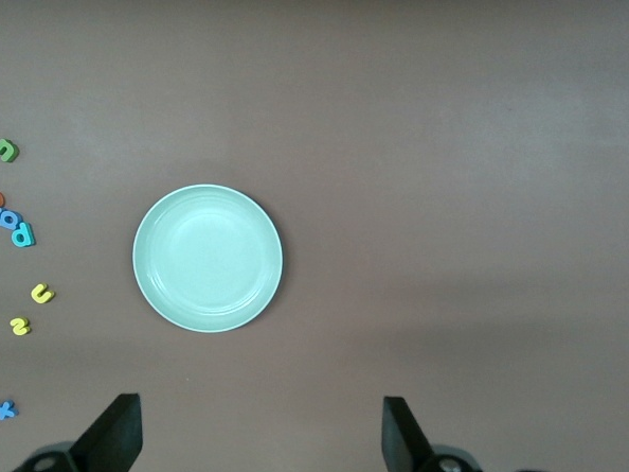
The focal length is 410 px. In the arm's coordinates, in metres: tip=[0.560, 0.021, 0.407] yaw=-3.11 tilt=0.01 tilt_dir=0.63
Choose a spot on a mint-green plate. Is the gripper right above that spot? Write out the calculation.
Mint-green plate: at (207, 249)
Going straight down, the gripper lands at: (283, 266)
Offset right in the picture ≈ -0.104 m
Offset up in the picture ≈ 0.022 m
Picture right, in the arm's axes = (cos(yaw), sin(yaw)) = (cos(-3.11), sin(-3.11)) = (-1.000, -0.032)
Picture up, in the arm's axes = (-sin(yaw), cos(yaw)) = (0.032, -1.000)
Move = offset right · picture right + offset up · picture up = -0.104 · (-1.000, -0.032) + 0.022 · (0.032, -1.000) = (0.105, -0.019) m
Goal = tip + move = (0.560, 0.021) + (0.105, -0.019) = (0.665, 0.002) m
Length of the move = √(0.105² + (-0.019)²) = 0.107 m
Lined up (within 0.02 m)? 0.107 ≥ 0.02, so no
